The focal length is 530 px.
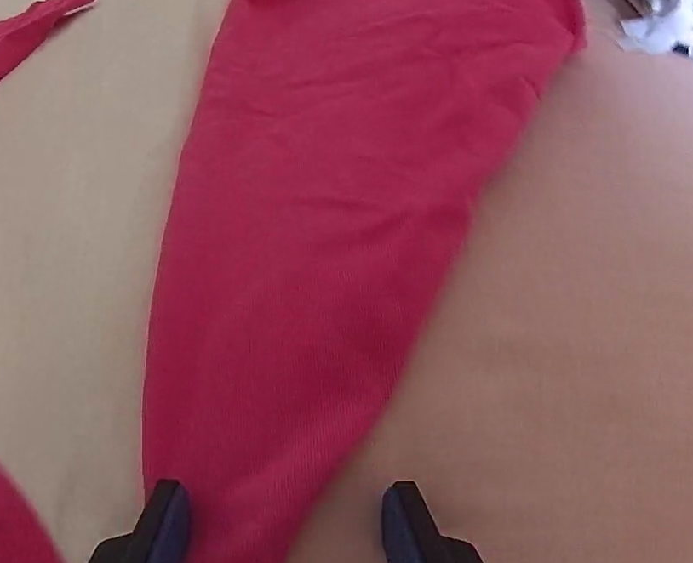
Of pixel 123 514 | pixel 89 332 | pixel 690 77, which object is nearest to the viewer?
pixel 123 514

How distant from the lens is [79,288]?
14.5 centimetres

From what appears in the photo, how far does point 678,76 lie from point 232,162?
0.261 metres

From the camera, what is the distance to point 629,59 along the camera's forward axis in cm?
25.1

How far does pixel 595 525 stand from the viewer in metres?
0.111

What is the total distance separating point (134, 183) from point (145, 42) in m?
0.111

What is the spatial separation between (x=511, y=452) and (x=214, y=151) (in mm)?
132

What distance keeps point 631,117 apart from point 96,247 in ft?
0.747

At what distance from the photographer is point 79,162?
0.178 meters

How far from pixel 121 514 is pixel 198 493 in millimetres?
22

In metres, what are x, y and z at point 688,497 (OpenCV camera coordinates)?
(0.097, 0.055, 0.115)

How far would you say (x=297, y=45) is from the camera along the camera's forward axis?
0.216 m

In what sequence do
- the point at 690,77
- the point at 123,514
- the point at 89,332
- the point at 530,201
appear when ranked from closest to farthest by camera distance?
the point at 123,514 → the point at 89,332 → the point at 530,201 → the point at 690,77

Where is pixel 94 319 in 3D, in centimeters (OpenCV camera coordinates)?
(-7.2, 0.9, 13.8)

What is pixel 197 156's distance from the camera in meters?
0.172

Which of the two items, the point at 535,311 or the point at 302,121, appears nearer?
the point at 535,311

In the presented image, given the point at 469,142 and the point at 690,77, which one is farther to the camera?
the point at 690,77

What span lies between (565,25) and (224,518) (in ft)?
0.871

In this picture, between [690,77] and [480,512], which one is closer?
[480,512]

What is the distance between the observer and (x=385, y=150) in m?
0.173

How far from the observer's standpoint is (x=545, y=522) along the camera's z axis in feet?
0.369

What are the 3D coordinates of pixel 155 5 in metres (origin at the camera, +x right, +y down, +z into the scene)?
(-0.104, -0.165, 0.261)

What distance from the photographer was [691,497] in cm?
11.4
